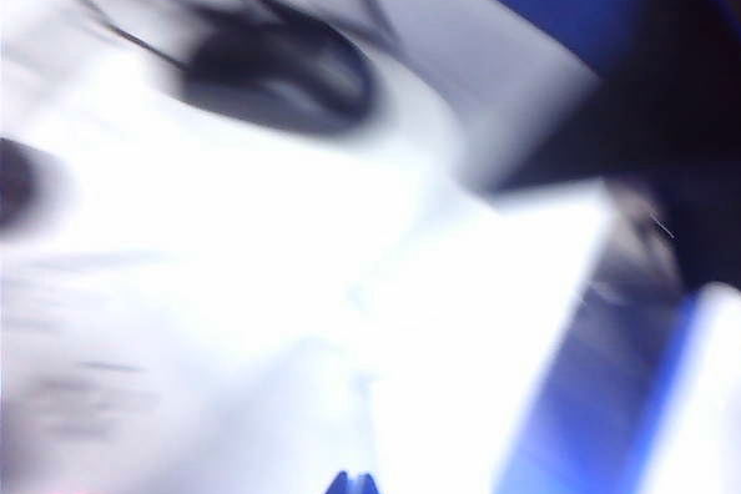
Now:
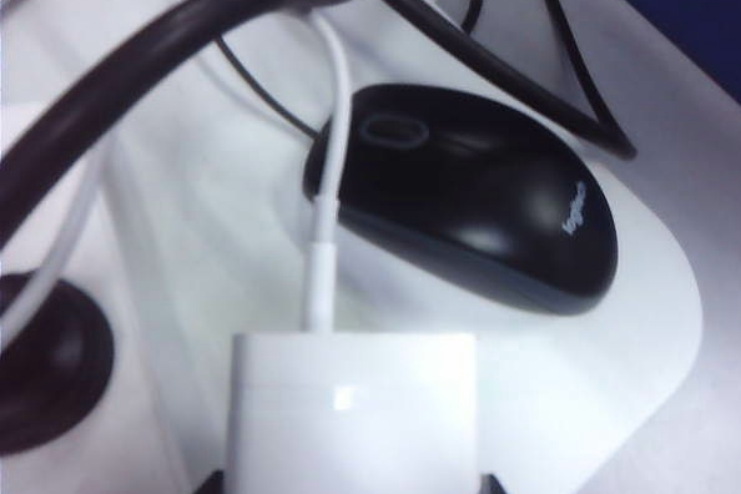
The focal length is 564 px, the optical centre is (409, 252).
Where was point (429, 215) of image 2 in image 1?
[230, 75]
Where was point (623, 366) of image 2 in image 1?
[392, 162]
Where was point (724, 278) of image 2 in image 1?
[486, 119]
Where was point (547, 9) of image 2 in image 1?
out of view
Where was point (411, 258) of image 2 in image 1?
[230, 113]
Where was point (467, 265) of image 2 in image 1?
[264, 104]
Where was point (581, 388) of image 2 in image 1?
[365, 178]
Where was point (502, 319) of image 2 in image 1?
[305, 146]
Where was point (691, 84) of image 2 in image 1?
out of view
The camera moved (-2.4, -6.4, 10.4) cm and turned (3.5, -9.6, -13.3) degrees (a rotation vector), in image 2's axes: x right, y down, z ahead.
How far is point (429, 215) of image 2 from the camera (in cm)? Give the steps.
Match in image 1: (230, 75)
Lens distortion: small
With the camera's turn undone = (230, 75) rotated by (-3.5, 9.6, 13.3) degrees = (370, 93)
Shift in y = 93 - 215 = -122 px
Pixels from centre = 93 - 252 = -159 px
Depth = (focal length · move down - pixels from centre · move ahead) / shift = (564 · (-6.4) - (-159) · 10.4) / (-122) = (-3609.6 - (-1653.6)) / (-122) = -1956 / (-122) = 16.0 cm
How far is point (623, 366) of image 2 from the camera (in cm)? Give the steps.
Match in image 1: (392, 162)
Lens distortion: small
With the camera's turn undone = (392, 162) rotated by (-3.5, 9.6, 13.3) degrees = (503, 205)
Shift in y = 205 - 366 = -161 px
Pixels from centre = 205 - 252 = -47 px
Depth = (focal length · move down - pixels from centre · move ahead) / shift = (564 · (-6.4) - (-47) · 10.4) / (-161) = (-3609.6 - (-488.8)) / (-161) = -3120.8 / (-161) = 19.4 cm
